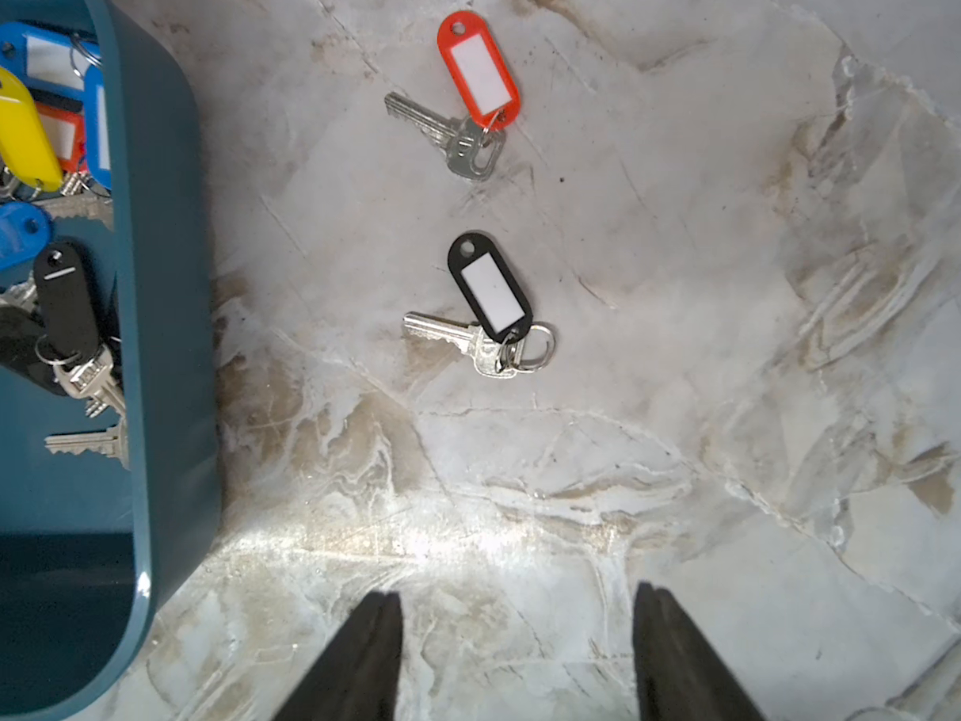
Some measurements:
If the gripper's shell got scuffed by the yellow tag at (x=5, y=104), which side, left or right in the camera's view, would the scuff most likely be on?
Left
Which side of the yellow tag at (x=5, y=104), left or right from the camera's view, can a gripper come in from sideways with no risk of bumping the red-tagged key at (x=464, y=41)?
Left
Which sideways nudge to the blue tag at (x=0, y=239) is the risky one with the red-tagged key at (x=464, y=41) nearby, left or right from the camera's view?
Right
